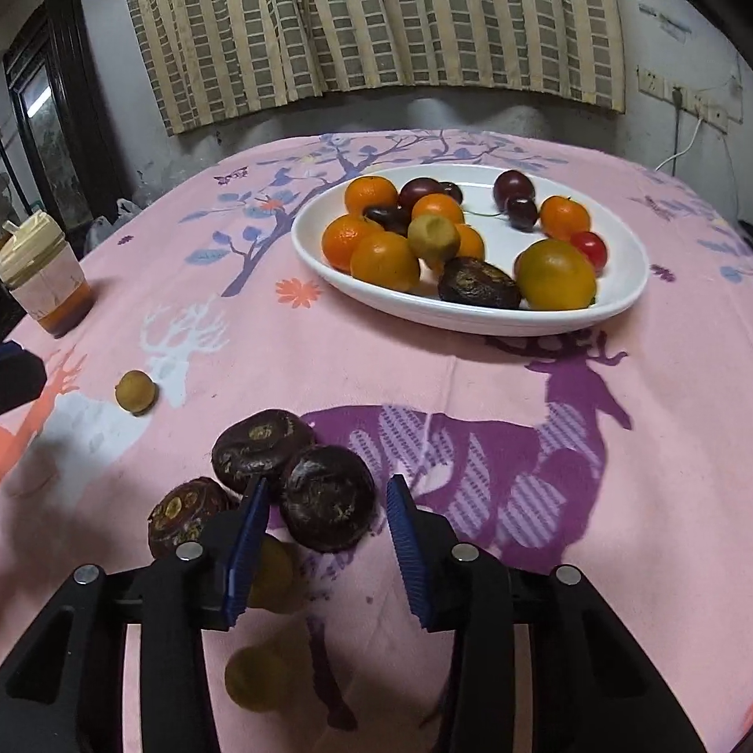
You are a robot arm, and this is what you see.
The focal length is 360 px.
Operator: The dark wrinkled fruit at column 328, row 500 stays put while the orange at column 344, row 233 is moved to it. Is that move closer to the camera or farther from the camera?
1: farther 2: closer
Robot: 2: closer
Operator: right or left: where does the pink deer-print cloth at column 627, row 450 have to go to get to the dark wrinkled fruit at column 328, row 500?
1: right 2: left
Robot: 2: left
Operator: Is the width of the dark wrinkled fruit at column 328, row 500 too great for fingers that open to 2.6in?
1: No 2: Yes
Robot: 1: No
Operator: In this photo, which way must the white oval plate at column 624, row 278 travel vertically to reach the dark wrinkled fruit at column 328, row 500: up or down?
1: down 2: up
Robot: 1: down
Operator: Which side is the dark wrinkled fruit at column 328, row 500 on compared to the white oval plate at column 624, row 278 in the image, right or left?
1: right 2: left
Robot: 2: left
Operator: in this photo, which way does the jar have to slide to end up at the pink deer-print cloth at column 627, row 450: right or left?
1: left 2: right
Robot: 2: right
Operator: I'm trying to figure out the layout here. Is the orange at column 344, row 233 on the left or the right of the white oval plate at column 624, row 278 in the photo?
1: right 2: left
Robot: 2: left
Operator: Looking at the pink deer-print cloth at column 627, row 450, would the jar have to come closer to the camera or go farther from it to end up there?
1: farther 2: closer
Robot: 2: closer
